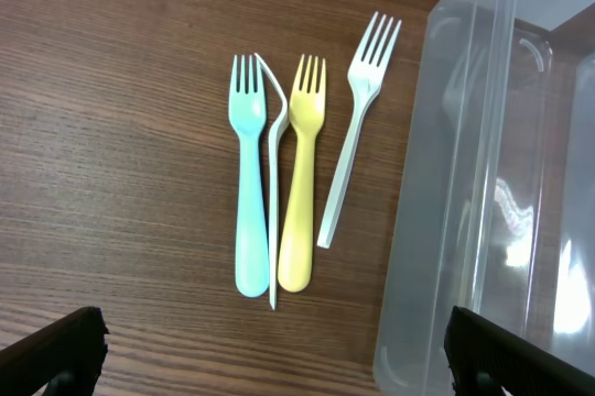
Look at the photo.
If you rotated the image a full 360 degrees, which side of the blue fork @ [248, 100] would the thin white fork @ [368, 66] be on, right or left? Answer: Right
Looking from the camera, on which side of the thin white fork @ [368, 66] would you fail to find the blue fork @ [248, 100], right or left? Answer: Right
